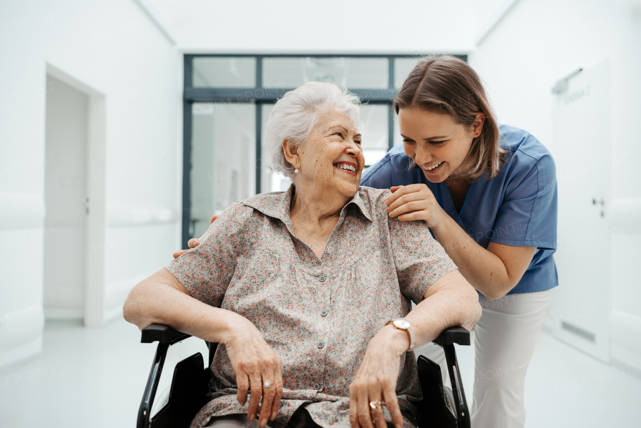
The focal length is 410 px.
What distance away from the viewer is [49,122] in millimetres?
4121

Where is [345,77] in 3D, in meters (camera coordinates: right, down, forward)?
(0.38, -2.04, 6.12)

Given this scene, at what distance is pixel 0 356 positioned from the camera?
260cm

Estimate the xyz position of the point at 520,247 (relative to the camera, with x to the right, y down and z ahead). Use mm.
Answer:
(665, 111, 1356)

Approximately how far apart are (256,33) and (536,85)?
3710mm

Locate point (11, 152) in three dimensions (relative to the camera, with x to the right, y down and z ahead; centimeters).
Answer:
(-207, -41, 273)

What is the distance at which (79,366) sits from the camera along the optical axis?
278 cm

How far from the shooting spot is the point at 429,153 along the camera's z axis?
1298 millimetres

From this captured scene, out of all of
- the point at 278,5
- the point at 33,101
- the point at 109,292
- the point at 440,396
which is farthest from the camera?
the point at 278,5

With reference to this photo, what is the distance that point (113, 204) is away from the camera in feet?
13.2

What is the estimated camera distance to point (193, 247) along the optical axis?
4.31 feet

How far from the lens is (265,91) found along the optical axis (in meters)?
5.95

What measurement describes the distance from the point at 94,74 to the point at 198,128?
7.97 ft

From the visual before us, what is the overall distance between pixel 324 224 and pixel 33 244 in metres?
2.61

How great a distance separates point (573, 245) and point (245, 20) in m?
4.93

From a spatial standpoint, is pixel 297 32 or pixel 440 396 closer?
pixel 440 396

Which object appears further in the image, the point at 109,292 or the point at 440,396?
the point at 109,292

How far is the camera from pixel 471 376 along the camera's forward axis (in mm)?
2645

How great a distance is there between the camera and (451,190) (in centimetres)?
157

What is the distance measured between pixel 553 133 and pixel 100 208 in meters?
4.30

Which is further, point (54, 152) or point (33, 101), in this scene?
point (54, 152)

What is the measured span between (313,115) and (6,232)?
2445mm

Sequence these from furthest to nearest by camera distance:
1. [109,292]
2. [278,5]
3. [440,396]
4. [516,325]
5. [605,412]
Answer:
[278,5] > [109,292] > [605,412] > [516,325] > [440,396]
